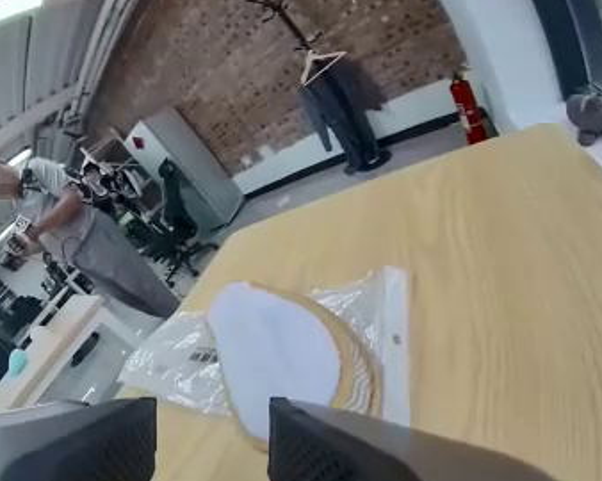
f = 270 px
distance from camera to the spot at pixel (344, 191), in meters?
0.477
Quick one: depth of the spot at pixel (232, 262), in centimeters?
49.3
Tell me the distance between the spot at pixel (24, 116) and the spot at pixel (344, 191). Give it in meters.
4.215
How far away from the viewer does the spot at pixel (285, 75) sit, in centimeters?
230.6
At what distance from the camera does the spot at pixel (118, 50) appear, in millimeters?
2386
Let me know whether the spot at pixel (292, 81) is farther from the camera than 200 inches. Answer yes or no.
no
